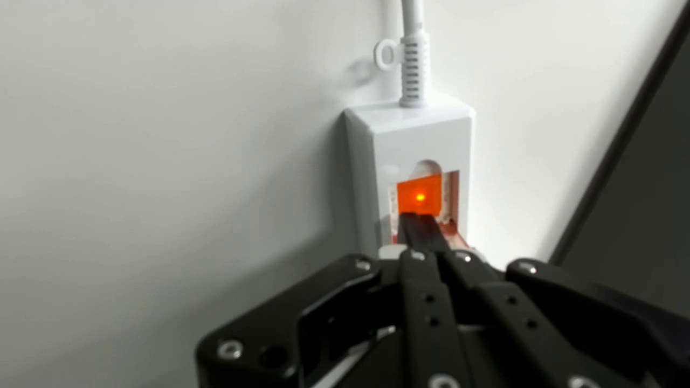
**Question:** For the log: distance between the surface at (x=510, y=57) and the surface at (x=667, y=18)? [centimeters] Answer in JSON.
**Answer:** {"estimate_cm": 10.0}

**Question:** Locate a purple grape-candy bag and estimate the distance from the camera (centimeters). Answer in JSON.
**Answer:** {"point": null, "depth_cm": null}

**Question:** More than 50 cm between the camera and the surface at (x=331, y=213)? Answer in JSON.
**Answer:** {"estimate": false}

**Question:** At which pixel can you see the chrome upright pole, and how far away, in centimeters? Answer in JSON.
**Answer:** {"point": null, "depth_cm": null}

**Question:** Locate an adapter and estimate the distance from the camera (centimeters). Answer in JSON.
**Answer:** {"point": [420, 140], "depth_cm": 17.7}

